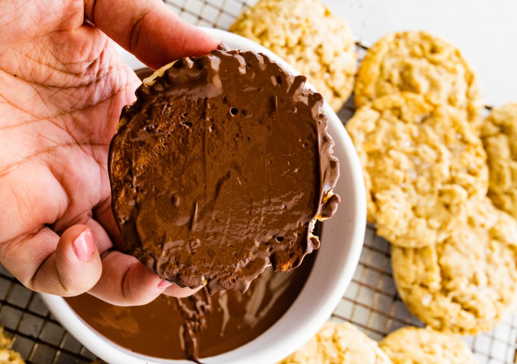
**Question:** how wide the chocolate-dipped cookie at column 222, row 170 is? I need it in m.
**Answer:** 0.07

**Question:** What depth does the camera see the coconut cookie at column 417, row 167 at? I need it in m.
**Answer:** 0.34

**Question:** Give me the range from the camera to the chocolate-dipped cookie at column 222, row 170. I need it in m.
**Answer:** 0.23

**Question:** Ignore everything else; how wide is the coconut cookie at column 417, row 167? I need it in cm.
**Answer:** 7

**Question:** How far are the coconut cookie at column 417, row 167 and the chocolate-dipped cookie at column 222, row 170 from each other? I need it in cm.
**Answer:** 13

